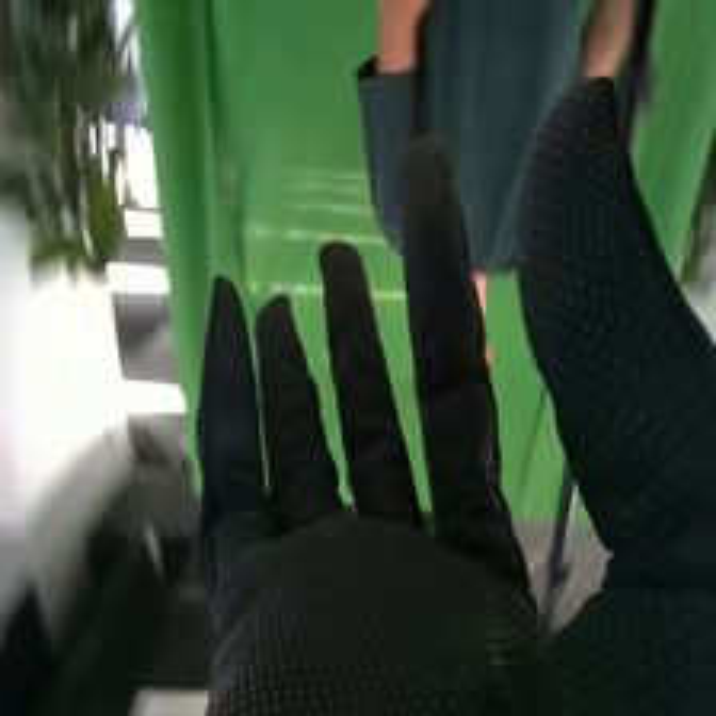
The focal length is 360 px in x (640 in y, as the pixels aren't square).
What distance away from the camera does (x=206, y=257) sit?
1.300 metres

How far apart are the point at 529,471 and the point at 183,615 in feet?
6.698

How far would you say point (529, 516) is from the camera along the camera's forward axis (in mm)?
1643

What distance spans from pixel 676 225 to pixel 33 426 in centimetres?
331.2

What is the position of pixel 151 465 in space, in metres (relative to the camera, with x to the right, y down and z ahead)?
(-1.728, 0.508, 2.956)

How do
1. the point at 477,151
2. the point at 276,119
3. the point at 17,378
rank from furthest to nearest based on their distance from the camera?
the point at 17,378 > the point at 276,119 > the point at 477,151

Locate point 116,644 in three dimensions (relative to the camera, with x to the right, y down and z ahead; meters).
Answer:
(-1.449, 0.960, 2.116)

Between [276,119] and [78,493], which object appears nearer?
[276,119]

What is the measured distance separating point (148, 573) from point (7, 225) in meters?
1.438

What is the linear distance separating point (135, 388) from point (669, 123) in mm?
3343

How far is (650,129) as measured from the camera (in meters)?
1.248

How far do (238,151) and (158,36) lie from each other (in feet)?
0.986

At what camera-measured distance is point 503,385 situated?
1.476 metres

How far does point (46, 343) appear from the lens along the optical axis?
2.303 m

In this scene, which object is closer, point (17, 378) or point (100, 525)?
point (17, 378)

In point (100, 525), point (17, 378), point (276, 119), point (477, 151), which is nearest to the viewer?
point (477, 151)

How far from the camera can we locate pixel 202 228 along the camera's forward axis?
1.281 metres

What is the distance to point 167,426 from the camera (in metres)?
2.923

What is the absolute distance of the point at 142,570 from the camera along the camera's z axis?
7.836ft

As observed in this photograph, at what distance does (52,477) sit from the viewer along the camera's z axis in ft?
7.557

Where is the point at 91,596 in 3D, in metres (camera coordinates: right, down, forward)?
(-1.726, 0.864, 2.283)

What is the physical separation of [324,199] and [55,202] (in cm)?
208.7

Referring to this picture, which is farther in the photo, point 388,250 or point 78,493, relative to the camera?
point 78,493
